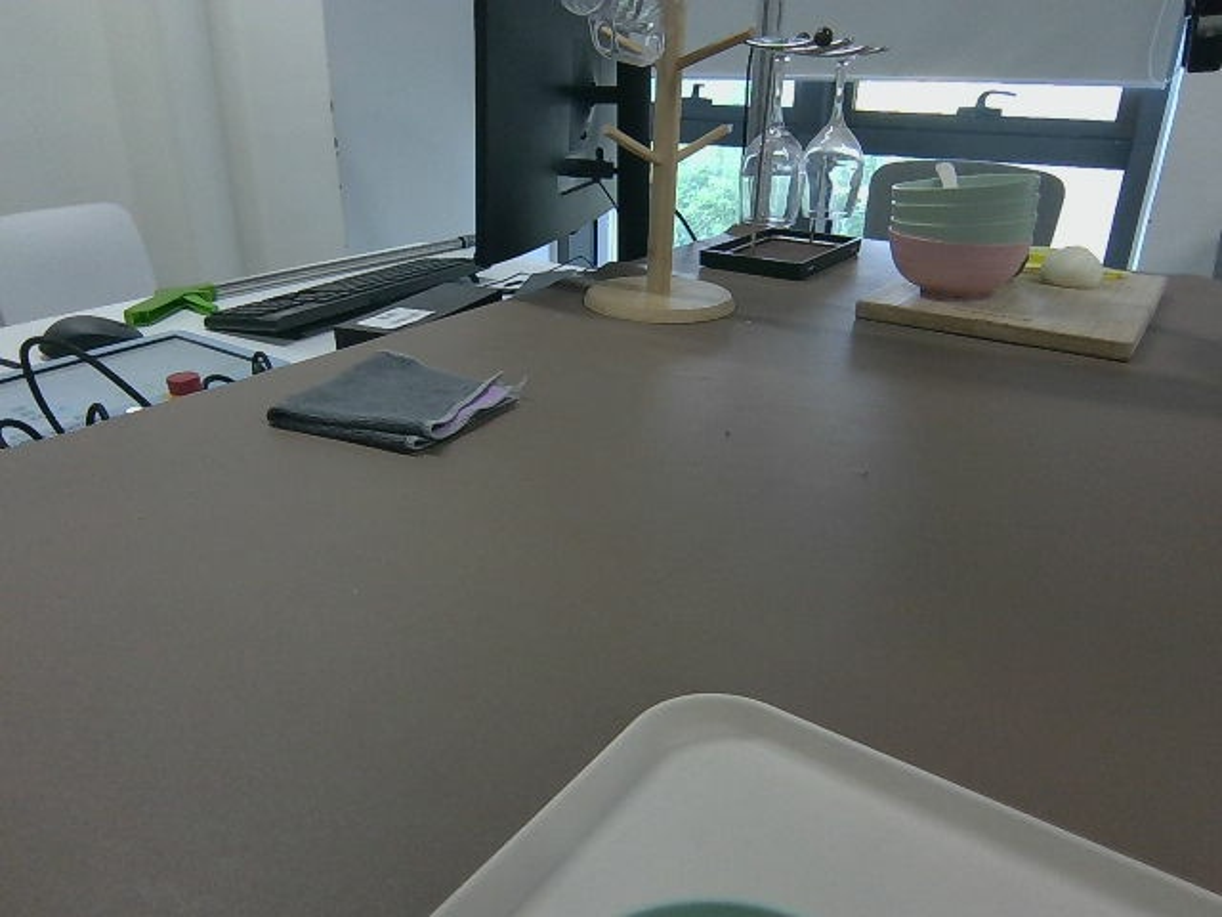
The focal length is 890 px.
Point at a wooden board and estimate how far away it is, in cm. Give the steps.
Position in the image: (1096, 323)
Endpoints: (860, 317), (1150, 317)
Size in pixels = 1150 − 860 = 290 px
Physical size ≈ 26.0 cm
Distance = focal length × physical size ÷ size in pixels = 890 × 26.0 ÷ 290 = 79.8 cm
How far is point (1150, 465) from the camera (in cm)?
54.0
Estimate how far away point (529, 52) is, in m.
0.89
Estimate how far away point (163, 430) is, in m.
0.56
